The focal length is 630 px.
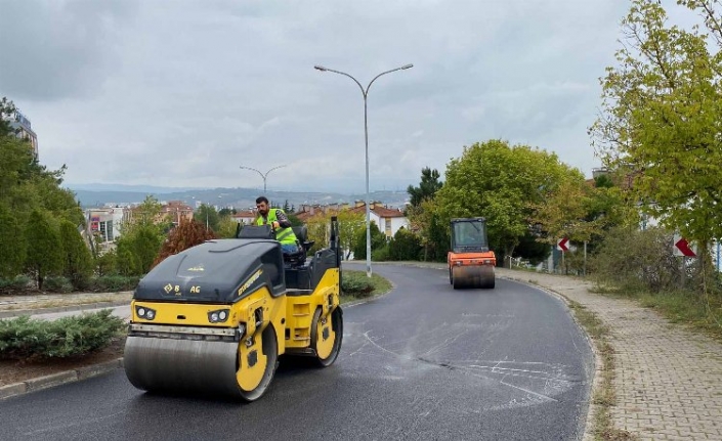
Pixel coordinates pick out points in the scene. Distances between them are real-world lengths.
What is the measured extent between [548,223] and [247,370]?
29482 millimetres

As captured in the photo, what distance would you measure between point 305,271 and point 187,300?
2017mm

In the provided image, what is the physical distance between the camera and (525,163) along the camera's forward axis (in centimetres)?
3956

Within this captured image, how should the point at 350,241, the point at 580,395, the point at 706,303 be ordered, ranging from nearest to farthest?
the point at 580,395
the point at 706,303
the point at 350,241

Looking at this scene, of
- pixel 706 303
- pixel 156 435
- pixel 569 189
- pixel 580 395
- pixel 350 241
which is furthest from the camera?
pixel 350 241

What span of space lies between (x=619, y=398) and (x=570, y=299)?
12698 millimetres

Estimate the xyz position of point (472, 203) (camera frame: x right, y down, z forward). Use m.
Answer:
(6.97, -1.09, 39.59)

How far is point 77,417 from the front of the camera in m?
5.93

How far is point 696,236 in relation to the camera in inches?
435

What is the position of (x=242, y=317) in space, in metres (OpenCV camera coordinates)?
(-1.14, 0.93, 6.09)

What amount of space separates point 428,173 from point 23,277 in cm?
4177

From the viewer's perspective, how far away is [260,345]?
668cm

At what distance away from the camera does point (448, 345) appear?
413 inches

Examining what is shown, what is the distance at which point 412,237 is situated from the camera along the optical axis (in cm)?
5672

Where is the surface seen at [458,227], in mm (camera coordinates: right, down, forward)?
(3847, 283, 25062)

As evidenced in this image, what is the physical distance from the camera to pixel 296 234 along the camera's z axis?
8.41 metres

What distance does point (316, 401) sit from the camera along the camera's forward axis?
671 cm

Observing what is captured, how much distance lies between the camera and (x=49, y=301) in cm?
1641

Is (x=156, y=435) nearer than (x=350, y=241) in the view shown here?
Yes

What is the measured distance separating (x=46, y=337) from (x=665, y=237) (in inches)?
677

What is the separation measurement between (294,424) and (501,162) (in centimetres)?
3564

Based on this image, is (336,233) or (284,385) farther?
(336,233)

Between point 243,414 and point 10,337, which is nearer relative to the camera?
point 243,414
